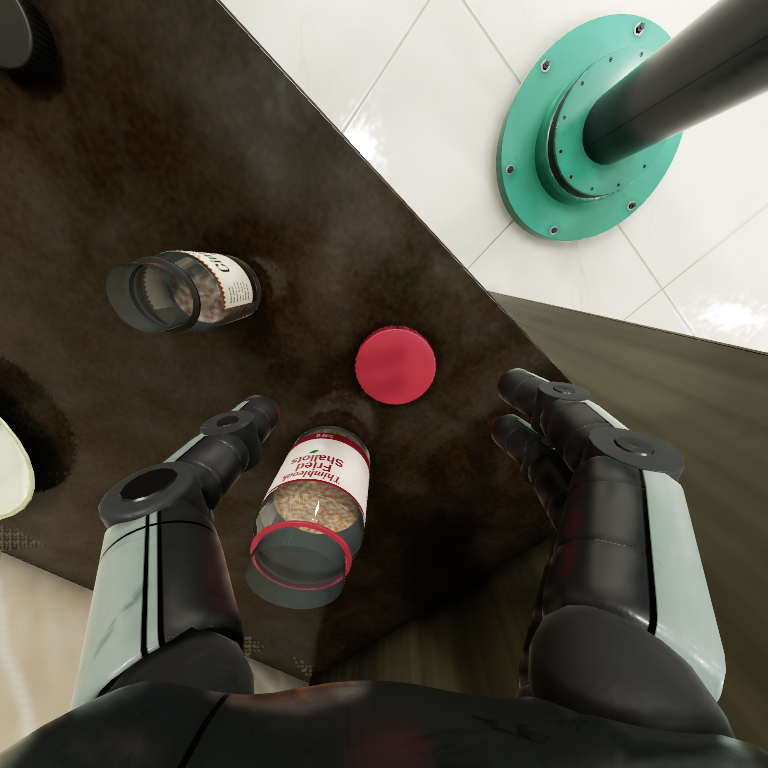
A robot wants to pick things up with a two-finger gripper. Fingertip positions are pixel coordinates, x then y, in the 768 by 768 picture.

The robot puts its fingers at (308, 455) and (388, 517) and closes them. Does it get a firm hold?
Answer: No

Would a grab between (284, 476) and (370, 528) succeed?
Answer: Yes

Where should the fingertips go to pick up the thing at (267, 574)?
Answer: [[253, 507], [368, 535]]

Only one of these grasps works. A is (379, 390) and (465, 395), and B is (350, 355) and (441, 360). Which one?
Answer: B

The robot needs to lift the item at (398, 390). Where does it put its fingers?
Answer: [[344, 367], [446, 360]]

